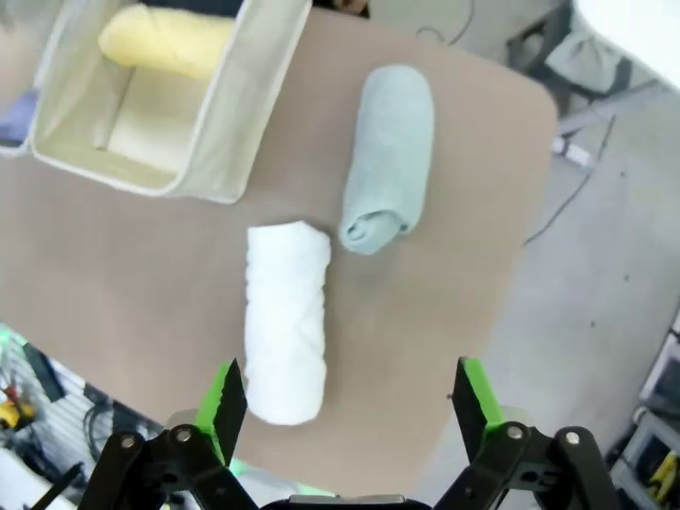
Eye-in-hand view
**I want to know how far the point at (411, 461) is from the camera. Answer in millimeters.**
455 millimeters

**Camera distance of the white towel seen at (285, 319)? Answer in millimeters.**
363 millimeters

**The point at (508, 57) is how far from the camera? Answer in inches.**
46.7 inches

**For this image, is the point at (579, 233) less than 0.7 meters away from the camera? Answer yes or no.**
no

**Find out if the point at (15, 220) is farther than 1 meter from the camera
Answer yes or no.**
no

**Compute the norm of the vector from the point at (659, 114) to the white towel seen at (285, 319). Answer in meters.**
1.777 meters

